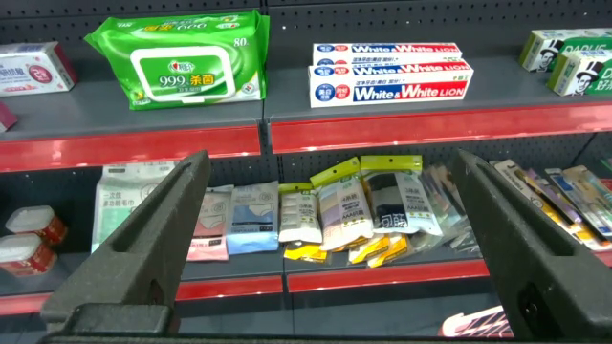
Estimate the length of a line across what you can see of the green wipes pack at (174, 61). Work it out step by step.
True size ≈ 18.1 cm
Opposite edges: (111, 64), (266, 57)
Apparent size = √((266 - 111)² + (64 - 57)²) = 155 px
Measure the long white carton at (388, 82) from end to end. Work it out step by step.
True size ≈ 19.9 cm
Opposite edges: (310, 87), (471, 78)
Apparent size = √((471 - 310)² + (87 - 78)²) = 161 px
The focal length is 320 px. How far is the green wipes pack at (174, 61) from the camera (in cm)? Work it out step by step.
Depth = focal length · true size / apparent size = 320 · 18.1 / 155 = 37.4 cm
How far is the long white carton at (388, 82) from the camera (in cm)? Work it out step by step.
Depth = focal length · true size / apparent size = 320 · 19.9 / 161 = 39.6 cm
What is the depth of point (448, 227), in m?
0.678
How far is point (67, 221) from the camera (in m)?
0.806
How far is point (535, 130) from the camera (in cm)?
41.7
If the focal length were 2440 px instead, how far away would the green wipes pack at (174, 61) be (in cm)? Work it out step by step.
Depth = focal length · true size / apparent size = 2440 · 18.1 / 155 = 284.9 cm
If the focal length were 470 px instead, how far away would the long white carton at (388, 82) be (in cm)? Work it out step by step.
Depth = focal length · true size / apparent size = 470 · 19.9 / 161 = 58.1 cm
